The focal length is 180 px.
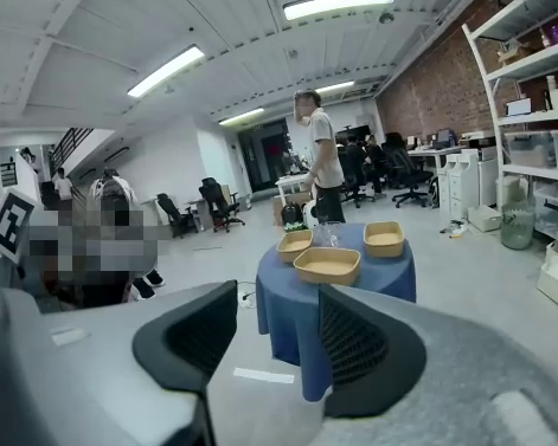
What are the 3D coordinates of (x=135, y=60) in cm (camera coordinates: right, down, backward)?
(-186.9, -202.0, -134.7)

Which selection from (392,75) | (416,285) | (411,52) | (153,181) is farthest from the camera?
(153,181)

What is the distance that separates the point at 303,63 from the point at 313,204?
274.9cm

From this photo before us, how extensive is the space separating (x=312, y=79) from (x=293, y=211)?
10.755 ft

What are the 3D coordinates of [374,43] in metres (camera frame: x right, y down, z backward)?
(1.784, -3.161, -2.046)

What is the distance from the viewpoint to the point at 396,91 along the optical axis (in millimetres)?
3165

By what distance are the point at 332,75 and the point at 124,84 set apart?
417.3 centimetres

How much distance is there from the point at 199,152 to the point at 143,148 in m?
1.839

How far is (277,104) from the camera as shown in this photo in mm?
4122

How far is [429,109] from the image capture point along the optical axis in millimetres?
2341

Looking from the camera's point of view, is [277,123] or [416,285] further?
[277,123]

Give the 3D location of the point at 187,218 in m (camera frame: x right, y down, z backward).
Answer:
(-2.158, -0.074, -3.985)

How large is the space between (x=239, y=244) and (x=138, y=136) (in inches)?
170.18

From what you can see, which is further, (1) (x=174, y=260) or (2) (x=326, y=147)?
(1) (x=174, y=260)

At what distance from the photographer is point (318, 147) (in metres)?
1.229

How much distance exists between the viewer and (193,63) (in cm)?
186.9

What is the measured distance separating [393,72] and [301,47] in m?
2.480

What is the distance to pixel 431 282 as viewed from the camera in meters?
1.055

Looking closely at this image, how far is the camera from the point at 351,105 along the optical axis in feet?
14.377

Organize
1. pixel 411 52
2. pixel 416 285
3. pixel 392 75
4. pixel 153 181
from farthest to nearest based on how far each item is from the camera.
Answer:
pixel 153 181
pixel 392 75
pixel 411 52
pixel 416 285

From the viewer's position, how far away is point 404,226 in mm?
1882

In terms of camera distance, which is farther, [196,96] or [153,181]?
[153,181]

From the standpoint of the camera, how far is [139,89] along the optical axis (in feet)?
4.975
